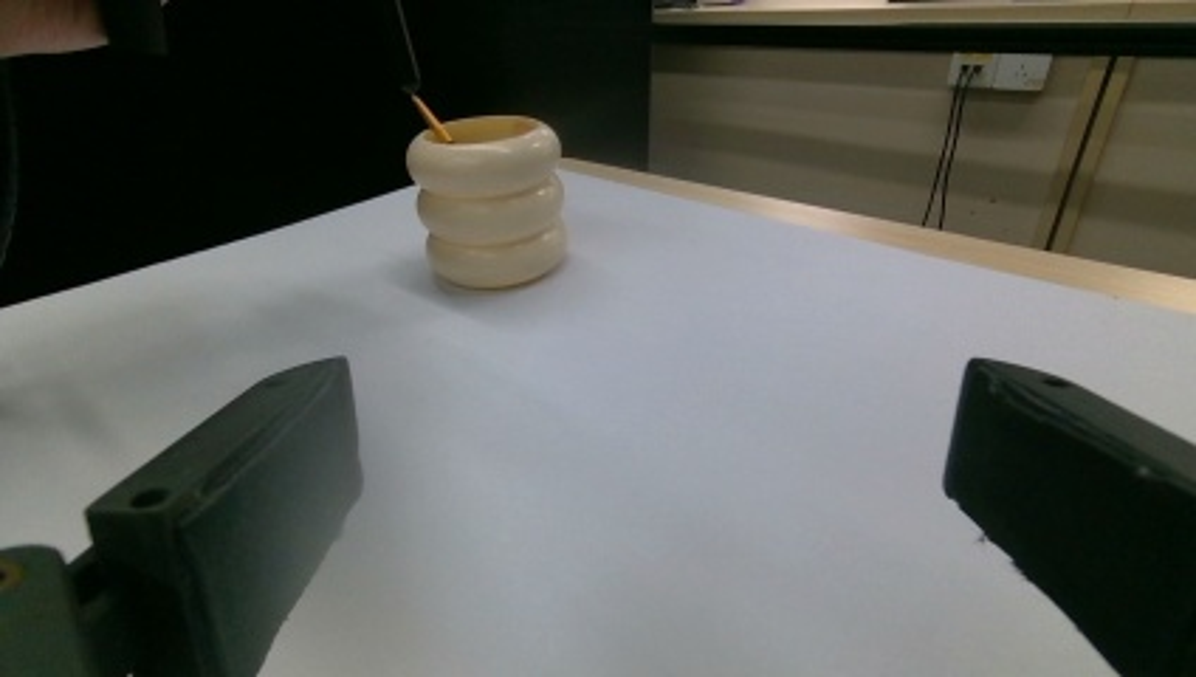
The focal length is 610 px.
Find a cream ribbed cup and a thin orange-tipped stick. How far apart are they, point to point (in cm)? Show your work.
Cream ribbed cup: pixel (492, 193), depth: about 38.3 cm
Thin orange-tipped stick: pixel (438, 131), depth: about 41.8 cm
Difference in the image plane: about 6.6 cm
Depth difference = 41.8 - 38.3 = 3.5 cm
Total distance = sqrt(difference in the image plane^2 + depth difference^2) = sqrt(6.6^2 + 3.5^2) = 7.5 cm
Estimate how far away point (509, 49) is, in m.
1.113
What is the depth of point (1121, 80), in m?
1.126
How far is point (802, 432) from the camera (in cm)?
27.9
